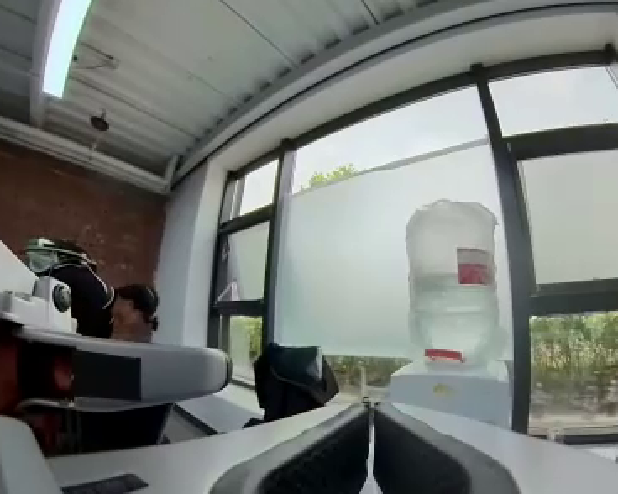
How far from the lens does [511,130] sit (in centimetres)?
112.3

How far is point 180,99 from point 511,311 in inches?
122.32

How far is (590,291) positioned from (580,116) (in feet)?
3.43

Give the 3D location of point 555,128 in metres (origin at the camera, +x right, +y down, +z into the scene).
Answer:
(1.287, -0.721, 0.932)

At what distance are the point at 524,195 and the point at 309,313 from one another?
1539 millimetres

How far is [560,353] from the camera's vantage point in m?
0.73

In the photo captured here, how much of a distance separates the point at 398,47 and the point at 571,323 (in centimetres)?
193.3

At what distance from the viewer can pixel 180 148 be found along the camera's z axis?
3.05 meters

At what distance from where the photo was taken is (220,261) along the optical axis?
8.688ft

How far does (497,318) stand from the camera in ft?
1.79

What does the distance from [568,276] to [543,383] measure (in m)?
0.55

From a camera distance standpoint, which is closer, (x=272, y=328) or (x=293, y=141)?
(x=272, y=328)

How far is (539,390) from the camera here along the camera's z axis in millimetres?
749

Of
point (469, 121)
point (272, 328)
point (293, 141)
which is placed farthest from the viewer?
point (293, 141)

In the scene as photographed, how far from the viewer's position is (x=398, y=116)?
1709 mm

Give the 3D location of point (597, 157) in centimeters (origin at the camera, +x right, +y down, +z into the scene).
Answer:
(144.7, -55.0, 77.2)

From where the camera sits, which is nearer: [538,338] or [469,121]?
[538,338]

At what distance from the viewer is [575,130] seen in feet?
2.71

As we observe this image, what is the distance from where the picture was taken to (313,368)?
38.98 inches

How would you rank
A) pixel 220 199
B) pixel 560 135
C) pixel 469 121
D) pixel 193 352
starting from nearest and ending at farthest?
pixel 193 352 → pixel 560 135 → pixel 469 121 → pixel 220 199

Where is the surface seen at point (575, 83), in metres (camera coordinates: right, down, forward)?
(1.530, -1.116, 0.897)

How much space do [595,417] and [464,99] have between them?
2.02 meters
